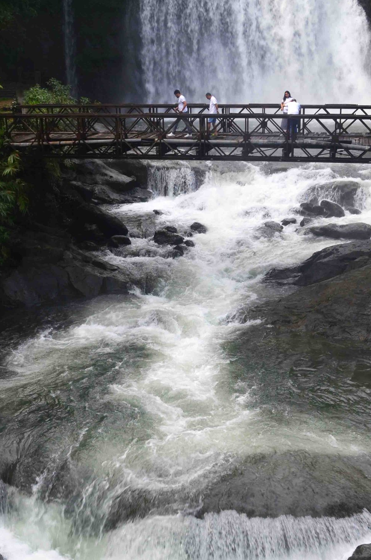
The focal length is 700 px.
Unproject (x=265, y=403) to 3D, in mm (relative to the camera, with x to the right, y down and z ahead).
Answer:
(1645, 2543, 14223)

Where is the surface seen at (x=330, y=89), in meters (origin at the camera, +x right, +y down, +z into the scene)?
(7.72, -10.06, 38.04)

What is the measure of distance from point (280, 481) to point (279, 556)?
134 centimetres

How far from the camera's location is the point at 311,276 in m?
20.8

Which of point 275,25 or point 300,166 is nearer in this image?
point 300,166

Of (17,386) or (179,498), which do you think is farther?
(17,386)

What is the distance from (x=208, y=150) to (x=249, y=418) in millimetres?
9101

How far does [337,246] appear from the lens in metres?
21.4

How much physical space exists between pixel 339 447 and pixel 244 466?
1.85 m

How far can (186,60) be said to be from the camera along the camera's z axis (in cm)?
3560

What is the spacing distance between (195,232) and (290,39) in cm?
1666

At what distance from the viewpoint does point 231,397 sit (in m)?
14.5

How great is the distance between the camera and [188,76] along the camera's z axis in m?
35.8

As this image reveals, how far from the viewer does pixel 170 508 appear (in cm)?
1120

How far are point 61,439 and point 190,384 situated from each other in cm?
328

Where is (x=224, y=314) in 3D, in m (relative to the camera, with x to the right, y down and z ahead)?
(1.06, 0.97, 19.17)

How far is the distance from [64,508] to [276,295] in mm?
10378

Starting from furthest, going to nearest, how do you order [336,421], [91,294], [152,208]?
[152,208] → [91,294] → [336,421]

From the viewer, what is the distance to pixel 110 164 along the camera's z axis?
2920 centimetres

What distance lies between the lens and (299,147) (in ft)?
63.6

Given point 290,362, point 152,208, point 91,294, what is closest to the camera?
point 290,362

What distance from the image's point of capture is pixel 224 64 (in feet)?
118

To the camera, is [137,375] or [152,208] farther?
[152,208]
